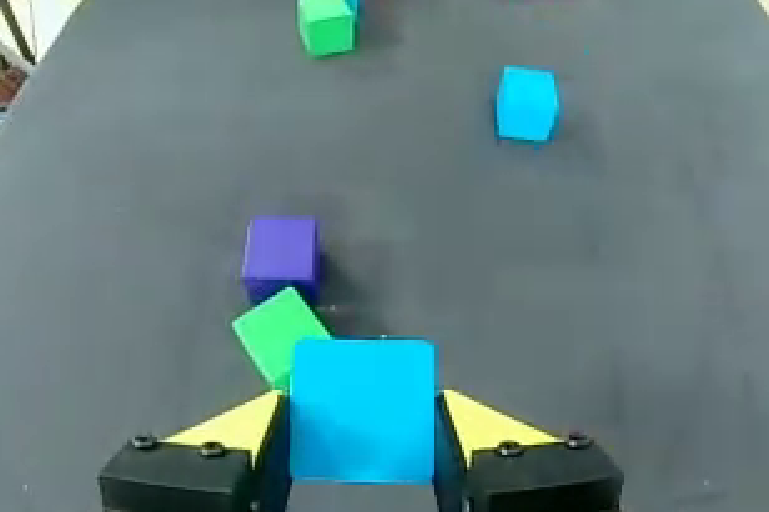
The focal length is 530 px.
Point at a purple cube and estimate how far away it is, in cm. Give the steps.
Position in the image: (283, 243)
Opposite edges: (243, 260), (318, 260)
Size in pixels = 318 - 243 = 75 px
Actual size ≈ 3.1 cm
Depth = focal length · actual size / size in pixels = 530 · 3.1 / 75 = 21.9 cm
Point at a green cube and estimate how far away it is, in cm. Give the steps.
Position in the image: (273, 325)
Opposite edges: (253, 359), (313, 314)
Size in pixels = √((313 - 253)² + (359 - 314)²) = 75 px
Actual size ≈ 2.9 cm
Depth = focal length · actual size / size in pixels = 530 · 2.9 / 75 = 20.5 cm
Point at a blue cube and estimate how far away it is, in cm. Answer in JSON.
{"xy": [360, 400], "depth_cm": 9.6}
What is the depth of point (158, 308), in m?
0.23
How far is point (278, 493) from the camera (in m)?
0.09
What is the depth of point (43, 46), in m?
1.50
